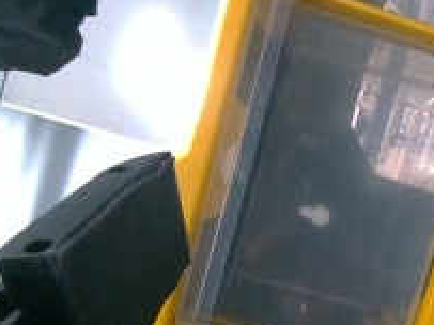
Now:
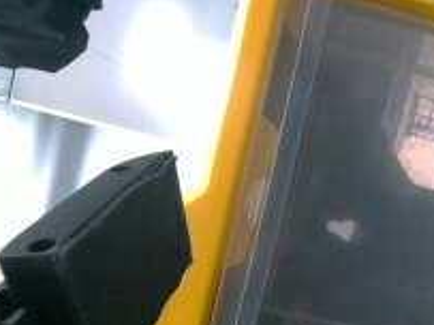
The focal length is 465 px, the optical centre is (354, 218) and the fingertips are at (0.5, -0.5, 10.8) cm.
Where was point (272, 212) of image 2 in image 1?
[241, 174]
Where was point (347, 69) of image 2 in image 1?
[304, 64]
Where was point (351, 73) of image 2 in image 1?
[307, 68]
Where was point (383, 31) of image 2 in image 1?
[333, 33]
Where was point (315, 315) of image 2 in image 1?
[284, 281]
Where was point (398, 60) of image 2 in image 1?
[346, 58]
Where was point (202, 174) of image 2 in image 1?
[184, 143]
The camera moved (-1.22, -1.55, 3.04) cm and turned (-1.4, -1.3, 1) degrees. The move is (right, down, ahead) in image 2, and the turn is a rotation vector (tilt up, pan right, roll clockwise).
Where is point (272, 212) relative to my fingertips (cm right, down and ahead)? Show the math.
Match in image 1: (241, 174)
Lens distortion: small
Corrected for the turn = (241, 174) rotated by (1.4, 1.3, -1) degrees = (251, 165)
Parallax in y = 165 - 212 = -47 px
Pixels from centre = 165 - 218 = -53 px
Depth = (focal length × move down - pixels from centre × move ahead) / parallax = (465 × (-1.55) - (-53) × 3.04) / (-47) = (-720.75 - (-161.12)) / (-47) = -559.63 / (-47) = 11.9 cm
Right of the camera = (x - centre x) × depth / focal length = (272 - 354) × 11.9 / 465 = -2.1 cm
Down from the camera = (y - centre y) × depth / focal length = (212 - 218) × 11.9 / 465 = -0.2 cm
Offset = (right, down, depth) - fingertips = (-2.1, -0.2, 11.9) - (0.5, -0.5, 10.8) = (-2.6, 0.3, 1.1) cm
Between the fingers? maybe
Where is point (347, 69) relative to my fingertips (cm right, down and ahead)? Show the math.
Match in image 1: (304, 64)
Lens distortion: small
Corrected for the turn = (304, 64) rotated by (1.4, 1.3, -1) degrees = (311, 52)
Parallax in x = 311 - 347 = -36 px
Pixels from centre = 311 - 354 = -43 px
Depth = (focal length × move right - pixels from centre × move ahead) / parallax = (465 × (-1.22) - (-43) × 3.04) / (-36) = (-567.3 - (-130.72)) / (-36) = -436.58 / (-36) = 12.1 cm
Right of the camera = (x - centre x) × depth / focal length = (347 - 354) × 12.1 / 465 = -0.2 cm
Down from the camera = (y - centre y) × depth / focal length = (69 - 218) × 12.1 / 465 = -3.9 cm
Offset = (right, down, depth) - fingertips = (-0.2, -3.9, 12.1) - (0.5, -0.5, 10.8) = (-0.7, -3.4, 1.3) cm
Between the fingers? no
